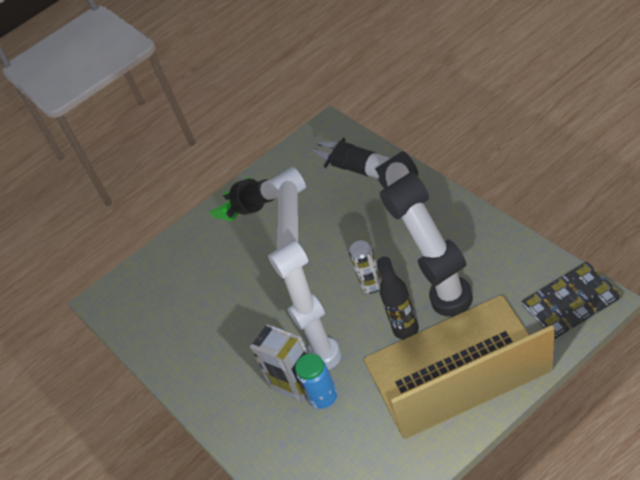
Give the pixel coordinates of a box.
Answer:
(280, 360)

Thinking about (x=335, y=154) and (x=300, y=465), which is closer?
(x=300, y=465)

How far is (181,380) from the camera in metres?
2.57

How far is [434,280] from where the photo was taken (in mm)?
2411

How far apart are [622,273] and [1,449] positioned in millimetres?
1924

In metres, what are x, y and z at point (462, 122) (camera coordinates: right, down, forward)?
(0.488, -0.403, 3.865)

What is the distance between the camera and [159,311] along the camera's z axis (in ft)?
8.97

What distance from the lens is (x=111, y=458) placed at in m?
3.29

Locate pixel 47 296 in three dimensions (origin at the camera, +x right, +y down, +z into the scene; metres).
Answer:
(-0.922, 0.191, 3.815)

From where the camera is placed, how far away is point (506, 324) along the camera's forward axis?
7.969 feet

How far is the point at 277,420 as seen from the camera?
242.9 centimetres

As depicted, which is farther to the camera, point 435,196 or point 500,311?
point 435,196

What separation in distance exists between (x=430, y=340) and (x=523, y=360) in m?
0.28

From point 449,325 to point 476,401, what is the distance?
0.725 ft

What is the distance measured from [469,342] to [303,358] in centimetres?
36.1

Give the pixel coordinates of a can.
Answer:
(365, 266)

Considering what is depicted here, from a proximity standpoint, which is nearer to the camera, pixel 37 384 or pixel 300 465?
pixel 300 465

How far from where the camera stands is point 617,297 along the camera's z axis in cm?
240.4

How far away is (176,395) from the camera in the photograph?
8.355ft
